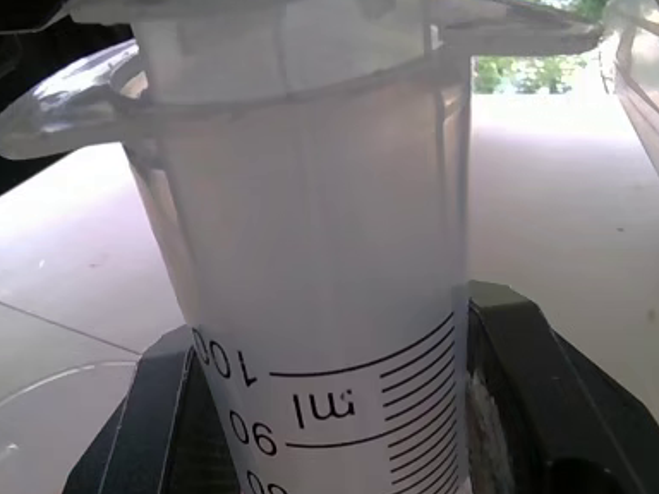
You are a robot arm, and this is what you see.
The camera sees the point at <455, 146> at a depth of seven centimetres.
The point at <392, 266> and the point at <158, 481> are three centimetres apart.
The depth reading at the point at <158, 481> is six centimetres.
